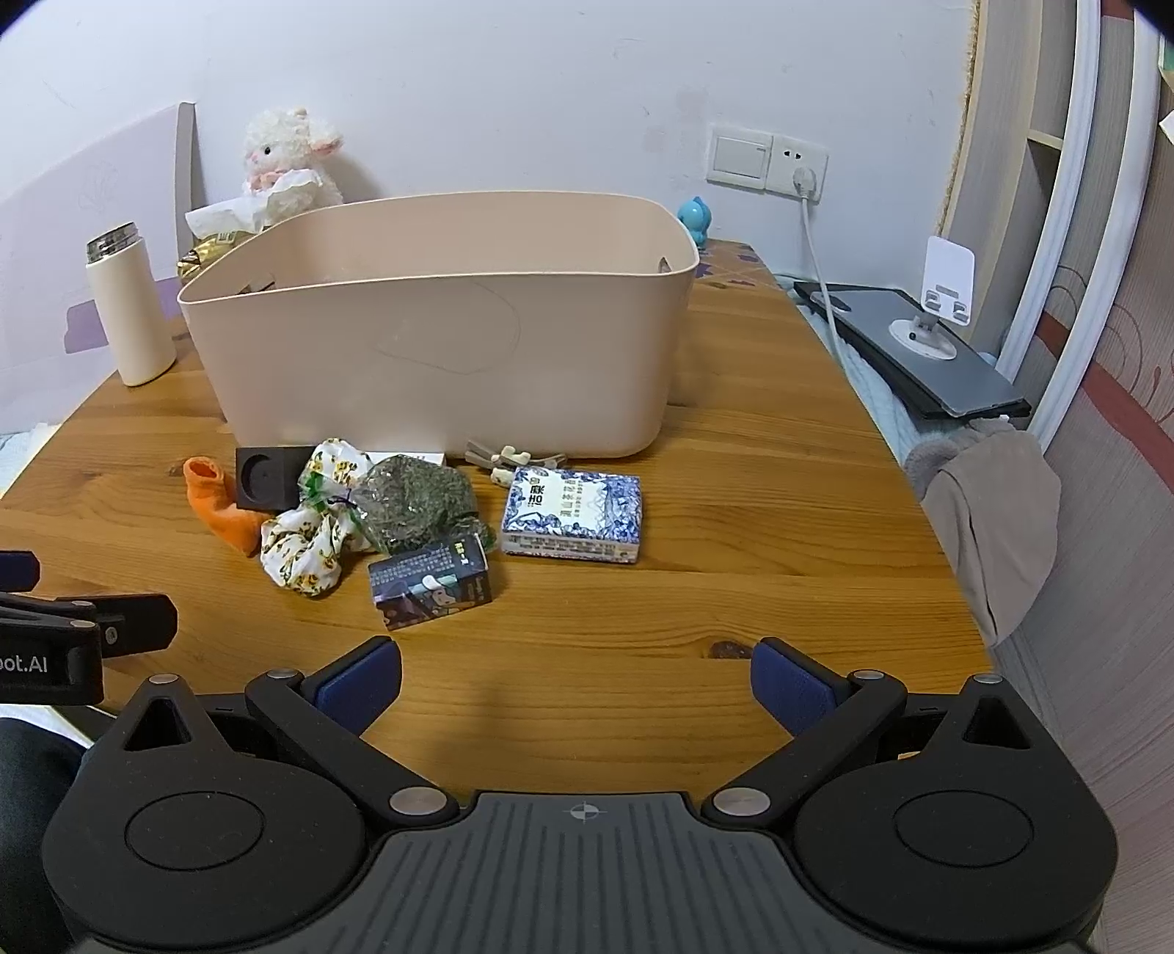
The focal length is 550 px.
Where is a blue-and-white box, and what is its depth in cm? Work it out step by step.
Position in the image: (571, 514)
Endpoints: (504, 509), (641, 521)
Size in pixels = √((641 − 504)² + (521 − 509)²) = 138 px
True size ≈ 6.3 cm
Depth = focal length × true size / size in pixels = 550 × 6.3 / 138 = 25.1 cm
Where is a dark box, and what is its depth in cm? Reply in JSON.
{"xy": [432, 582], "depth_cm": 22.0}
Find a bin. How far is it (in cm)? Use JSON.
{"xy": [439, 346], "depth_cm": 24.2}
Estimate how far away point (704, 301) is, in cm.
50.2
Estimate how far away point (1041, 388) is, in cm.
51.9
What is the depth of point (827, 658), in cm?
22.2
